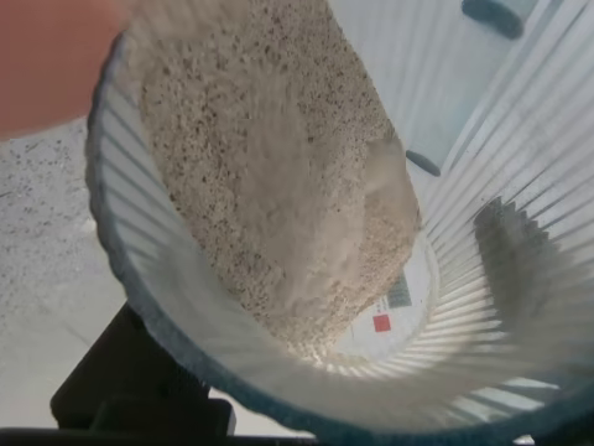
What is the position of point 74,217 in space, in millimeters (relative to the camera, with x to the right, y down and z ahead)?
(-152, -4, 286)

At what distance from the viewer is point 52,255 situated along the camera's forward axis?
0.298 m

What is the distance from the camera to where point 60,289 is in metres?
0.350

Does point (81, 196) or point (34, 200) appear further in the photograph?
point (81, 196)

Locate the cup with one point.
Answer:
[427,248]

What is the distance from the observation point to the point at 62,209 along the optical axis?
0.870 ft

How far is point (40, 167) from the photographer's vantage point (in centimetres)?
21.9

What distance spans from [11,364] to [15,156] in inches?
11.01

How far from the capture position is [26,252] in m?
0.268

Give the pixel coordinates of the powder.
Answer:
(277, 186)

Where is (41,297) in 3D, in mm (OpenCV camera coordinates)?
(-204, 60, 334)

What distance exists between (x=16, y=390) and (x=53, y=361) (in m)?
0.044

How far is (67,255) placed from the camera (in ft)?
1.042

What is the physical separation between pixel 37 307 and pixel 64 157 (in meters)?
0.175

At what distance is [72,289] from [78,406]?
1.137ft

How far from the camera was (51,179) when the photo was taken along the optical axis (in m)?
0.234

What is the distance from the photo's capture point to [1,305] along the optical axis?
291 millimetres
